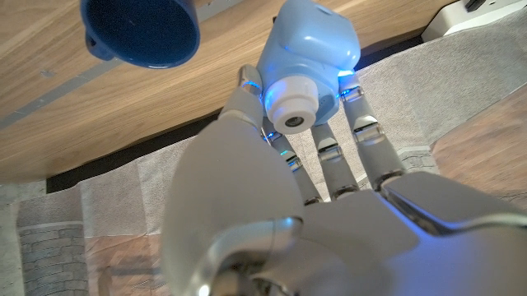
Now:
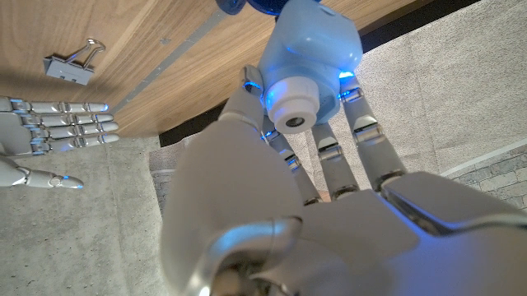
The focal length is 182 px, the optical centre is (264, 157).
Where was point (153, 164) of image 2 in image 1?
[25, 218]
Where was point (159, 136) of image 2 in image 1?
[46, 181]
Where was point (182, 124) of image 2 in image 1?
[83, 165]
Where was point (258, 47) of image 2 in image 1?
[168, 93]
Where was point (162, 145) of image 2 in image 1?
[49, 191]
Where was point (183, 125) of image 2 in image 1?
[82, 167]
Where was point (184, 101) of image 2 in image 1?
[83, 139]
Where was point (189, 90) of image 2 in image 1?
[89, 126]
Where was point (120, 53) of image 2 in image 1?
out of view
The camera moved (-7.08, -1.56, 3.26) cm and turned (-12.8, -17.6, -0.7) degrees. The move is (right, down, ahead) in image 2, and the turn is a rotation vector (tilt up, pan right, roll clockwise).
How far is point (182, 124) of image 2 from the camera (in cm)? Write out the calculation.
Same point in image 1: (83, 165)
Lens distortion: small
Corrected for the turn = (83, 165) rotated by (12.8, 17.6, 0.7) degrees = (169, 125)
Parallax in x = 169 − 182 = -13 px
Pixels from centre = 169 − 264 = -95 px
Depth = (focal length × move right − pixels from centre × move ahead) ÷ parallax = (182 × (-7.08) − (-95) × 3.26) ÷ (-13) = (-1288.56 − (-309.7)) ÷ (-13) = -978.86 ÷ (-13) = 75.3 cm
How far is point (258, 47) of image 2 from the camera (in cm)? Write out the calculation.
Same point in image 1: (168, 93)
Lens distortion: small, but non-square pixels can throw off triangulation
Depth by eye ≈ 36.8 cm
